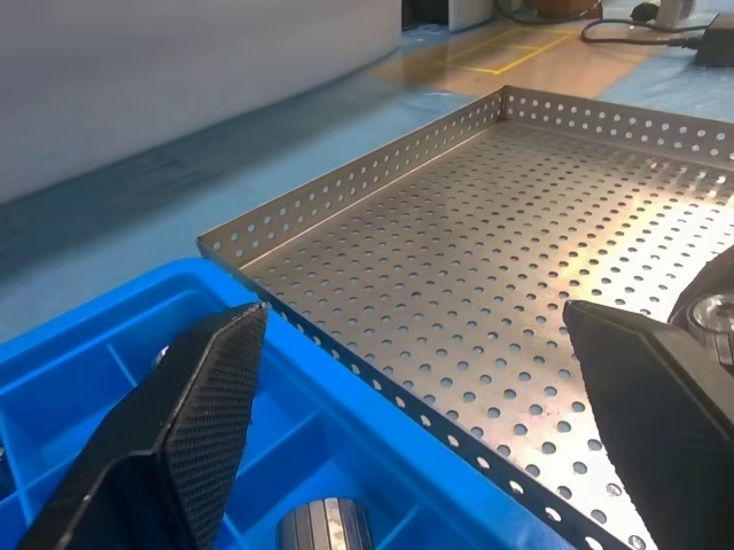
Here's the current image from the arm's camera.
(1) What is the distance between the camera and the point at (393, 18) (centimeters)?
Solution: 80.6cm.
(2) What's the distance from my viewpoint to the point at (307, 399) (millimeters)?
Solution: 203mm.
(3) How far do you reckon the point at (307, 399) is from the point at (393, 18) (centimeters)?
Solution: 80.2cm.
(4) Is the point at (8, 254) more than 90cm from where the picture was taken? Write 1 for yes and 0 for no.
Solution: 0
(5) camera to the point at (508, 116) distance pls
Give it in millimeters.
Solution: 539mm.
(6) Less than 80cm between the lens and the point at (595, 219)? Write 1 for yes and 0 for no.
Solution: 1
